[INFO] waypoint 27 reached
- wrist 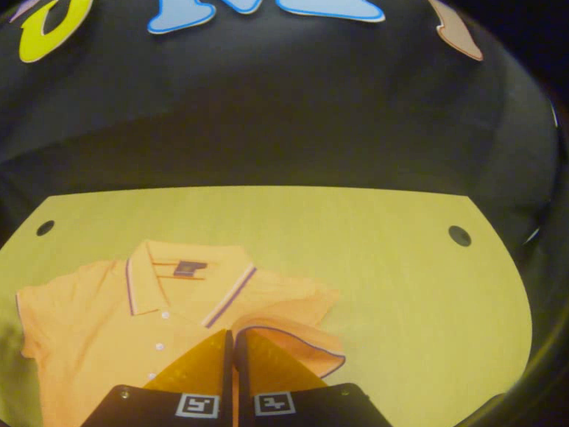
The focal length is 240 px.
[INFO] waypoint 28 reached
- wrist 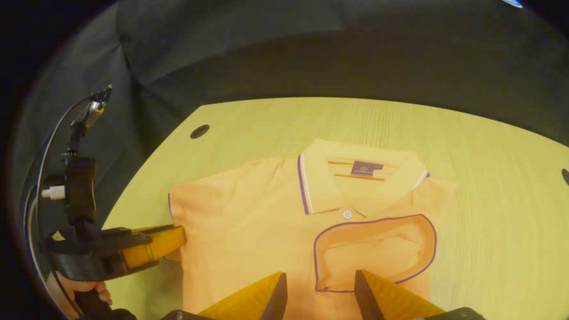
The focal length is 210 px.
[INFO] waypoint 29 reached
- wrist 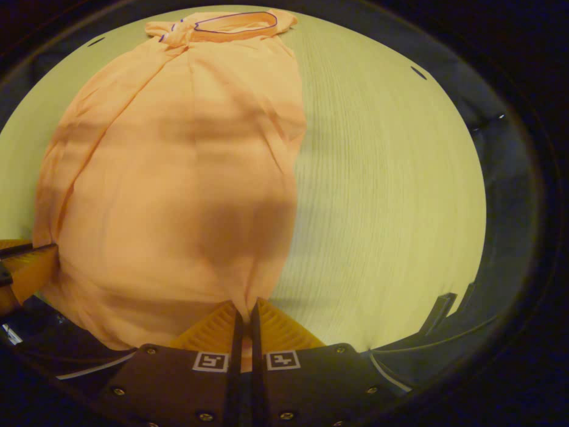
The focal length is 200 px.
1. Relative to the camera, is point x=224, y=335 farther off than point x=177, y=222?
no
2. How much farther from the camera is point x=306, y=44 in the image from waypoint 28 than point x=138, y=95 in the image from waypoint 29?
27.5 centimetres
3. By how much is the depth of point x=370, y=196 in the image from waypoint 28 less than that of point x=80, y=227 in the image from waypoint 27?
10.9 centimetres
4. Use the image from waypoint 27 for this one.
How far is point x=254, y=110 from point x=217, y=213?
21.5 centimetres
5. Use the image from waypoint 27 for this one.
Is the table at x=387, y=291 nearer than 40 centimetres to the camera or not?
yes
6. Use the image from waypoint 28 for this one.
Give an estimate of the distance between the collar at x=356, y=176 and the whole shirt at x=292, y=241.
13.0 centimetres
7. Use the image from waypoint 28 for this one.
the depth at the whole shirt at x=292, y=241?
21.7 centimetres
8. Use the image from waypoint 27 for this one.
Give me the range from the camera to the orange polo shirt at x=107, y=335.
18.0 centimetres
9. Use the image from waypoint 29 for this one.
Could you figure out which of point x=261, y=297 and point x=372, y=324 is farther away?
point x=372, y=324
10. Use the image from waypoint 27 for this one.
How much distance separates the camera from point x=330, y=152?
42.8 centimetres
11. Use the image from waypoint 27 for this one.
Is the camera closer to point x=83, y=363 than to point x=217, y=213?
yes
